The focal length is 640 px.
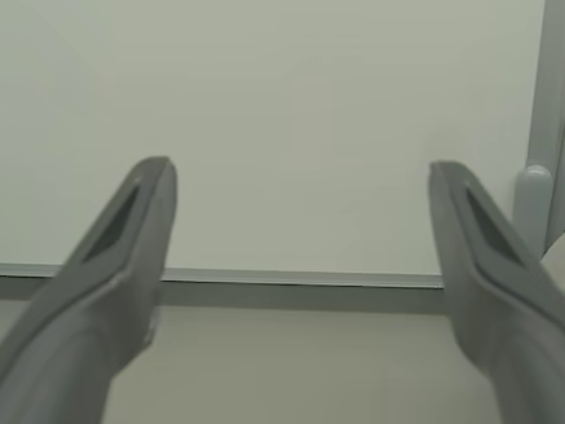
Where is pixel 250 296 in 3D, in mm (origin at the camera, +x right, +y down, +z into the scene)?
(-44, 116, 905)

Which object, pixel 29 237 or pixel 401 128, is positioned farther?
pixel 29 237

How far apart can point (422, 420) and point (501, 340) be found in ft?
2.26

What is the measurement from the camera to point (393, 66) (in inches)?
26.74

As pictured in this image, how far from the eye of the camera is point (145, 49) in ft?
2.29

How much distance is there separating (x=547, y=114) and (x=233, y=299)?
476 millimetres

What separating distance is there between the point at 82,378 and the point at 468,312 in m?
0.05

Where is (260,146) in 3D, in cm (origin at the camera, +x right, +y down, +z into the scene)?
(-2.5, -7.7, 74.6)

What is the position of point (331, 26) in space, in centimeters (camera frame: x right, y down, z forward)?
(5.3, -19.8, 66.2)

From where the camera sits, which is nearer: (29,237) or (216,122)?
(216,122)

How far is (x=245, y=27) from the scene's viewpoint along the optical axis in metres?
0.67

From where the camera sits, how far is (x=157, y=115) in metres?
0.74

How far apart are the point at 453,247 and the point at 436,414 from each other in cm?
68.6

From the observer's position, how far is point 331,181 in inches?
29.96

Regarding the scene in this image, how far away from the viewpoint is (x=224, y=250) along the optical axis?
83.2 cm

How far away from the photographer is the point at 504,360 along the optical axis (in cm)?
8.0

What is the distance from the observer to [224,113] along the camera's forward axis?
0.73 m

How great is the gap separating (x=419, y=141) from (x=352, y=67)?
0.12 metres

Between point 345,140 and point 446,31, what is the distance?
166 mm

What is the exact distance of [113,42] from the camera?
0.70 meters
